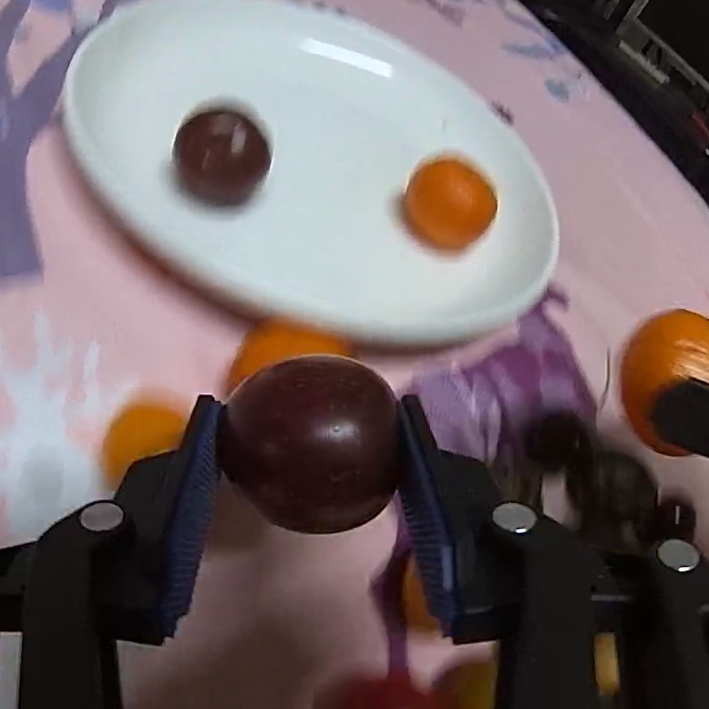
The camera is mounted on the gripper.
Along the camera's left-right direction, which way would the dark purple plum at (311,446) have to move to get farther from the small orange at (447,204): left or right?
Left.
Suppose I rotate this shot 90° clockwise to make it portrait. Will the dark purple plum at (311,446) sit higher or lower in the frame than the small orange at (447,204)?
Higher.
